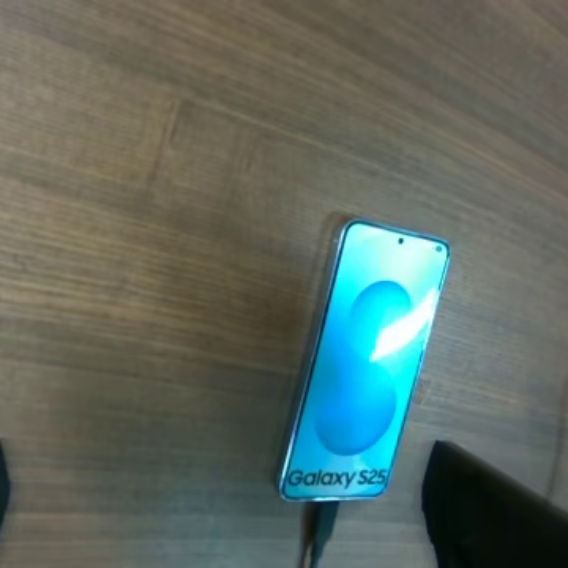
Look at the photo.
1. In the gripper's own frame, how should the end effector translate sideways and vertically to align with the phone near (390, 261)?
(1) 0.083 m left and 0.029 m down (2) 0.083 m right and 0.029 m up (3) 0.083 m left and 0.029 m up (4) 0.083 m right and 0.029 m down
4
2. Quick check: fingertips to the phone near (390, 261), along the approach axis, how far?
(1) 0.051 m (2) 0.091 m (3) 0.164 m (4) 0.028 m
3
